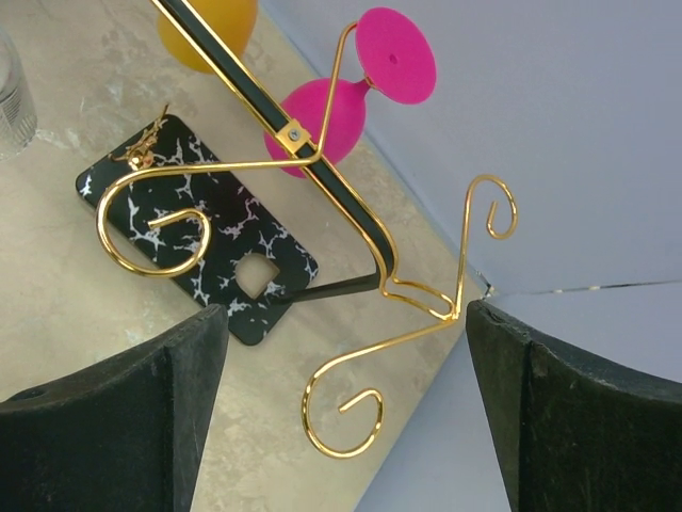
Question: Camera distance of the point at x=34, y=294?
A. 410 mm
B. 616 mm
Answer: A. 410 mm

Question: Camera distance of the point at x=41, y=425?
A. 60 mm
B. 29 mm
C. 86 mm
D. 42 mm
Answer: A. 60 mm

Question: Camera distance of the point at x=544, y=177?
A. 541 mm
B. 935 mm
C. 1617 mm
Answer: A. 541 mm

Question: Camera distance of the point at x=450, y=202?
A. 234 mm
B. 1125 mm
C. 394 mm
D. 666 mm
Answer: D. 666 mm

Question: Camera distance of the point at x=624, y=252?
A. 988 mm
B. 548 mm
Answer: B. 548 mm

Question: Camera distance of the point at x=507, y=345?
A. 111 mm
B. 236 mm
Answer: A. 111 mm

